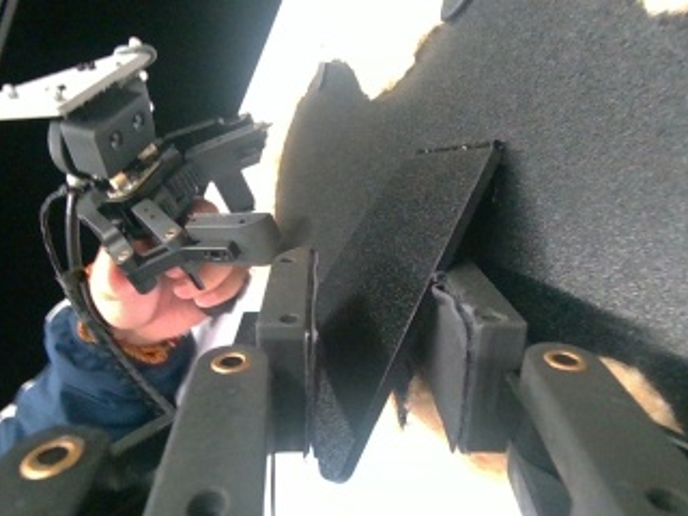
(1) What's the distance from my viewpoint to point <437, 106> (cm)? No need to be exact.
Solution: Roughly 18 cm.
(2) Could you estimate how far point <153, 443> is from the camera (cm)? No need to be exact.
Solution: Close to 6 cm.
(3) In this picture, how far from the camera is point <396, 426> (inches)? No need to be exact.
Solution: It's 6 in away.
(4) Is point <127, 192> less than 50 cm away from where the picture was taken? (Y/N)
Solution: Y
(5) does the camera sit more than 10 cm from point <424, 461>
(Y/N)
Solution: Y
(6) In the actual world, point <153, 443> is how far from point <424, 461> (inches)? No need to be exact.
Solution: ~4 in
